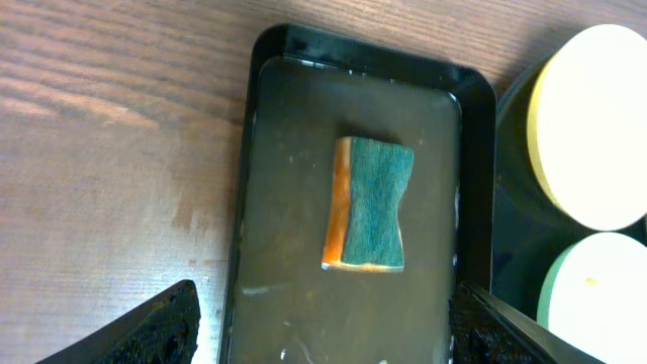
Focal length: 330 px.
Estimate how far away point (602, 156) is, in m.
0.322
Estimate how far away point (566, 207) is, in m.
0.290
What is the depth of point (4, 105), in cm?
19.6
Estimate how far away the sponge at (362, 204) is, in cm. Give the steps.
Actual size ~ 4.9 cm
Endpoints: (331, 202), (398, 208)
Size in pixels = sqrt((398 - 331)**2 + (208 - 202)**2) = 67 px
Depth = focal length * actual size / size in pixels = 330 * 4.9 / 67 = 24.1 cm
